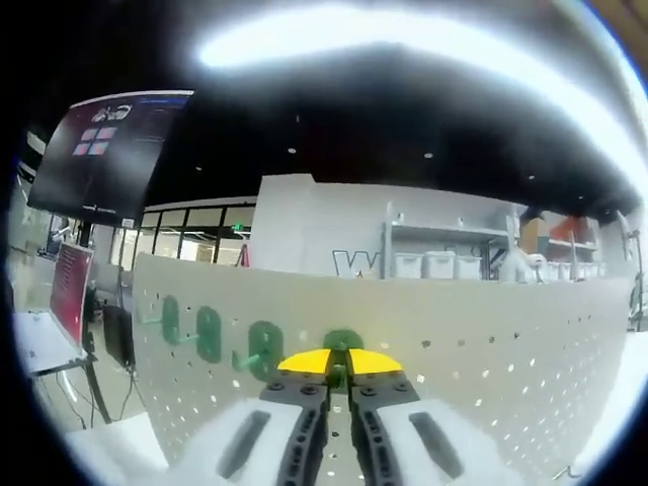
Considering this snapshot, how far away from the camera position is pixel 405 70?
1.252 meters

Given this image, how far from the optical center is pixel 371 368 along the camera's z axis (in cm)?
11.0

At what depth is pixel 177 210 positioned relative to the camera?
374.7 centimetres

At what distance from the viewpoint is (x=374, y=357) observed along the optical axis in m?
0.124

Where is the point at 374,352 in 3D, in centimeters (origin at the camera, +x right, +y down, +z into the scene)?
(2.5, 7.0, 13.1)

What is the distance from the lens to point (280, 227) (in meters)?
2.669

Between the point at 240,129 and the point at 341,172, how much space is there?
1440 millimetres

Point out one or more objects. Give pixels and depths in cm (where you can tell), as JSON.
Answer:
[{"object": "dark screen", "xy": [106, 152]}, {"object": "green hook", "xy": [343, 339], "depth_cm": 12.3}]

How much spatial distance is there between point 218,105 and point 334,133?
1.365 metres

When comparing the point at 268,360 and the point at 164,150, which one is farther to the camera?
the point at 164,150

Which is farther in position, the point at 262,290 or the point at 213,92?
the point at 213,92

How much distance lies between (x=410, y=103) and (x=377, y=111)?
0.345m

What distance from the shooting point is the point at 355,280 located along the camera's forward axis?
130mm

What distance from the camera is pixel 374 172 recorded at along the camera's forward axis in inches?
104.76

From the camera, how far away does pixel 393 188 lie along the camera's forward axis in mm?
2799

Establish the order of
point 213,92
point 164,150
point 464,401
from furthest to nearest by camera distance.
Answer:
point 164,150, point 213,92, point 464,401

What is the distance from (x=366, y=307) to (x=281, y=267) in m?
2.518

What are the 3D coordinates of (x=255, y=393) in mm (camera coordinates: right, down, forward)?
(-59, 105, 121)
